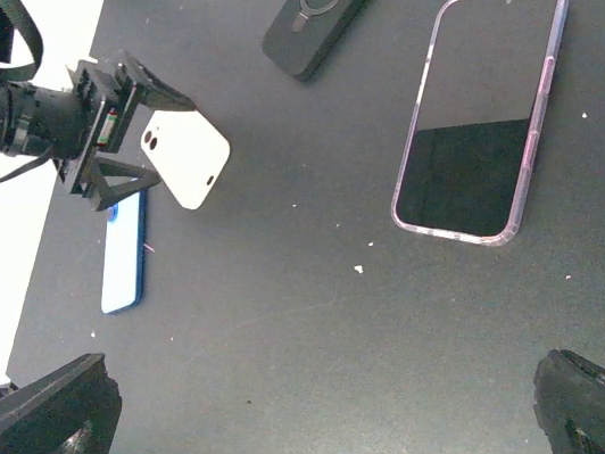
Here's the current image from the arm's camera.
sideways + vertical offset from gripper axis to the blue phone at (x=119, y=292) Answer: 21cm to the left and 20cm down
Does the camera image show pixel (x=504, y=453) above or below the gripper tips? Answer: below
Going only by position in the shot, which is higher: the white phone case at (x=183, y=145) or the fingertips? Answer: the white phone case at (x=183, y=145)
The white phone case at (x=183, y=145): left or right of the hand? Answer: left
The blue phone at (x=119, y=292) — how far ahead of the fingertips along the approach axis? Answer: around 31cm
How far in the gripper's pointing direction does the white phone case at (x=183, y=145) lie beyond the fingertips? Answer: around 38cm
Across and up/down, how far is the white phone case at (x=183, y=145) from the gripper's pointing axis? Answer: 15cm to the left and 6cm down
